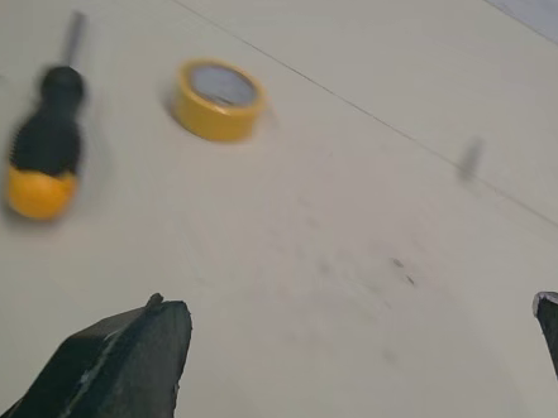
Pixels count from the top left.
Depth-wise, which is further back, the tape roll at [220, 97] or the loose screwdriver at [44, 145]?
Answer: The tape roll is further away.
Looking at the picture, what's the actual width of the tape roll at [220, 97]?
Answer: Something like 4.4 cm.
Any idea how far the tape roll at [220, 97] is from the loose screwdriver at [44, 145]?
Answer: Somewhere around 9.8 cm.
